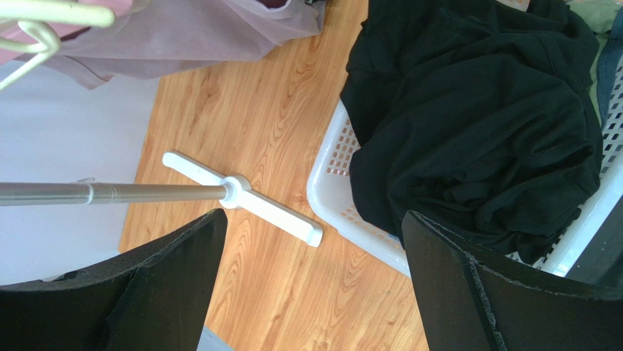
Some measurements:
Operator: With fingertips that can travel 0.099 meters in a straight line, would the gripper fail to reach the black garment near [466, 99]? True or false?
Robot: True.
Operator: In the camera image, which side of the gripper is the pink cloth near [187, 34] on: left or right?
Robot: left
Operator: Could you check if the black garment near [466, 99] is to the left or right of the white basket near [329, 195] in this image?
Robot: right
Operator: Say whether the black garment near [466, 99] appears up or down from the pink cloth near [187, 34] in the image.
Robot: down
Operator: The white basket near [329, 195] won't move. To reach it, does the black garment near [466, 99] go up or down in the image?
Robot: down
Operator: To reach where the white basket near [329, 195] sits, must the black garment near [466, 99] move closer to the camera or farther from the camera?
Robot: farther
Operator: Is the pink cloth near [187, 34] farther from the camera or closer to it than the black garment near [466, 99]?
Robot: farther
